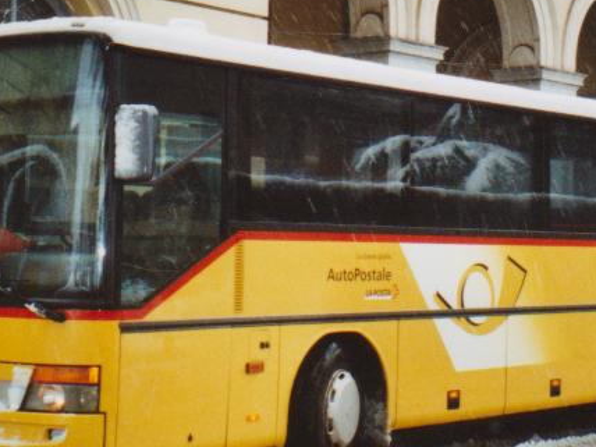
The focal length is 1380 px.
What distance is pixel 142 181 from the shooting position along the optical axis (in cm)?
800

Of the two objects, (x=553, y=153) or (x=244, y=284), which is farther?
(x=553, y=153)

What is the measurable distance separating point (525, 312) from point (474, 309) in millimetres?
762

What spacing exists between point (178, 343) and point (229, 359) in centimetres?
48

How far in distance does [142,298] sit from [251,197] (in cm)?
115

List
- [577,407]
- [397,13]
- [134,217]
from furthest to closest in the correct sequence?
1. [397,13]
2. [577,407]
3. [134,217]

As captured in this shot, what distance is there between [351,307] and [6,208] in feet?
8.90

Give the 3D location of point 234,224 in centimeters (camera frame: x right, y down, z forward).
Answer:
(-40, 1, 881)

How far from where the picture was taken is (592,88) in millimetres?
25755

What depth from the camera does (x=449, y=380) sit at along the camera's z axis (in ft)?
34.9

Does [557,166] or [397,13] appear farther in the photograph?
[397,13]

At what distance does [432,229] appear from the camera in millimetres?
10428

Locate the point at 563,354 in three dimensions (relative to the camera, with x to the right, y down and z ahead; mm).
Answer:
(2270, 1119, 11858)

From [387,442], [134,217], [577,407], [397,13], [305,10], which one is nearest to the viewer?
[134,217]

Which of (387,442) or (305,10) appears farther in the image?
(305,10)

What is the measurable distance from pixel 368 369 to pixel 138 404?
7.79 ft

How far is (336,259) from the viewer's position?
961 cm

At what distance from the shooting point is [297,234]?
30.5ft

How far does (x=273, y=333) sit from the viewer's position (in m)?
9.14

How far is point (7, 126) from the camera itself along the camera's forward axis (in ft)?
27.0

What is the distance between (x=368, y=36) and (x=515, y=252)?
25.4 feet

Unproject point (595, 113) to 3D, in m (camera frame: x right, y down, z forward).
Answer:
(2.61, -0.97, 12.08)

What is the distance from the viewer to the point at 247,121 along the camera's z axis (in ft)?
29.3
